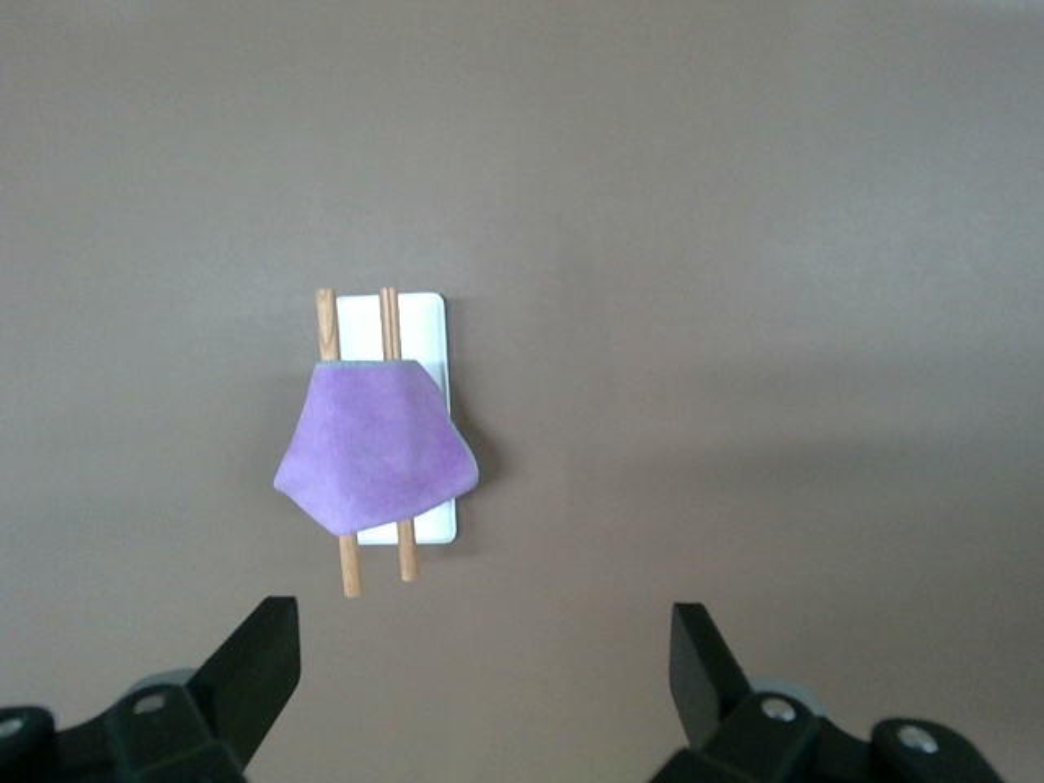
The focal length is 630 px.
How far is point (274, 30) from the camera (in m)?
0.575
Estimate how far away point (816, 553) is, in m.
0.601
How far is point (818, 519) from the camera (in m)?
0.597
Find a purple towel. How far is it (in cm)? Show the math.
Position in the image: (379, 455)
Endpoints: (274, 485), (444, 402)
Span in the image = √((444 - 274)² + (485 - 402)²) = 189 px
Real span ≈ 15.2 cm
Depth = focal length · real span / span in the image = 630 · 15.2 / 189 = 50.7 cm
